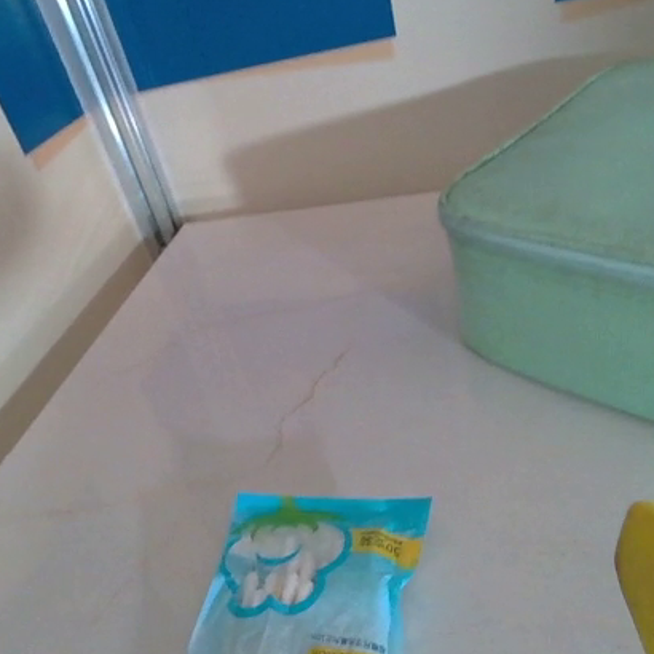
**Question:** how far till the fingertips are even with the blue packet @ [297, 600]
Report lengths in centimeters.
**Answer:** approximately 10.0 cm

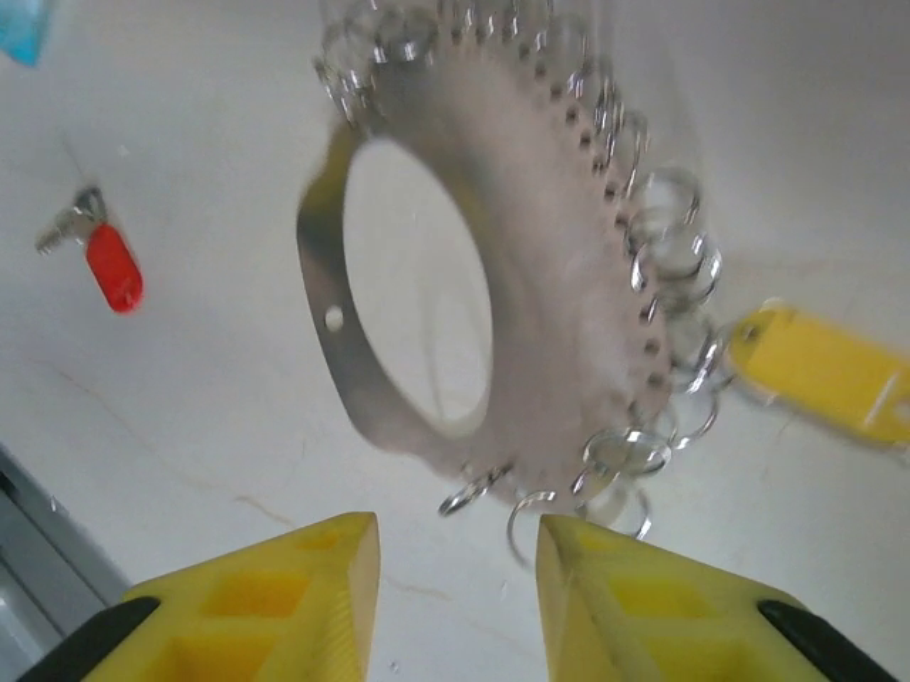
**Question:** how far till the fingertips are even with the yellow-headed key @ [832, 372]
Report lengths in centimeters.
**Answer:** approximately 5.4 cm

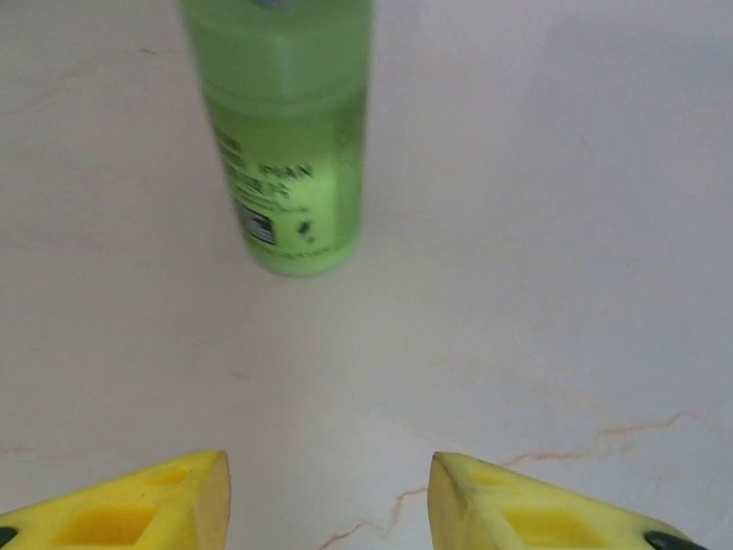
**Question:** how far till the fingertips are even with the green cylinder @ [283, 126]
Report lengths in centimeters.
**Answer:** approximately 6.9 cm

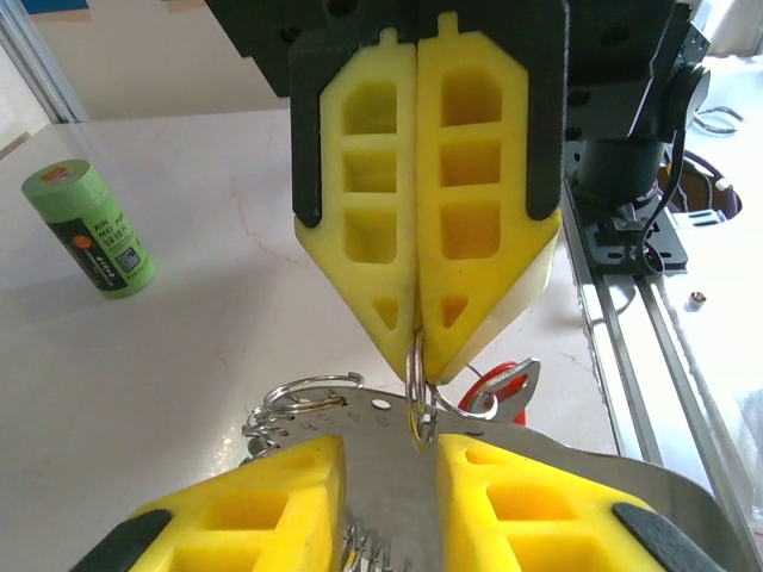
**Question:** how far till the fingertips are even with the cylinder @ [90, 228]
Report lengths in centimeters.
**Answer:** approximately 26.4 cm

